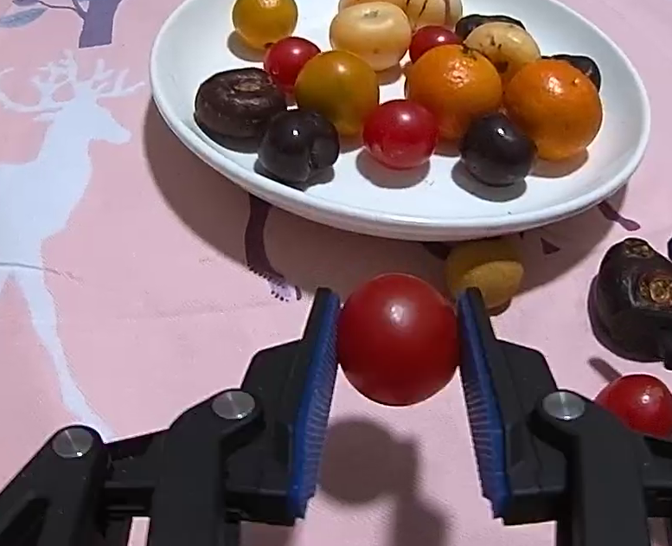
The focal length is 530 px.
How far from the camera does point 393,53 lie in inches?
10.00

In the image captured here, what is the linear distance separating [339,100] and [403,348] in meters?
0.137

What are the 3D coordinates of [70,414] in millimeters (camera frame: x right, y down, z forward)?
(-89, 51, 159)

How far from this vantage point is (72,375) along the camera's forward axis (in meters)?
0.168

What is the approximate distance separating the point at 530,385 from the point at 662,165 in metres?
0.232

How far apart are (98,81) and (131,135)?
0.058 meters

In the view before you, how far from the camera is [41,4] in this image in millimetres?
327

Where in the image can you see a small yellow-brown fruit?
(484,273)

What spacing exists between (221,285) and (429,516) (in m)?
0.110

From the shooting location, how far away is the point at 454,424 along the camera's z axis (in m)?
0.168

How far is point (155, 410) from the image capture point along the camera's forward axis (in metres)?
0.165

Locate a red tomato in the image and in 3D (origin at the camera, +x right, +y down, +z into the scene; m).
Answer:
(398, 338), at (0.013, 0.014, 0.111)

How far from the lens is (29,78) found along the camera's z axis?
269mm

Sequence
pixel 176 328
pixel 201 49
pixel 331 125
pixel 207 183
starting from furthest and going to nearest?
pixel 201 49
pixel 207 183
pixel 331 125
pixel 176 328

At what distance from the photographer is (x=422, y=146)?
211 millimetres

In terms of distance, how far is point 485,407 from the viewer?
0.086m

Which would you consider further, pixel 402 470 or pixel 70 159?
pixel 70 159

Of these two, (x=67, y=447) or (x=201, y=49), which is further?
(x=201, y=49)

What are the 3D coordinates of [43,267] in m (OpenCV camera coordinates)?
(-0.119, 0.003, 0.193)
